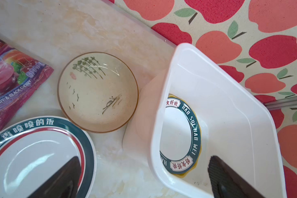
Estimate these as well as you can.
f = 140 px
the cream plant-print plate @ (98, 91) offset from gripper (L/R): 0.11 m to the left
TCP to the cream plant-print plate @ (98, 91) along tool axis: 0.22 m
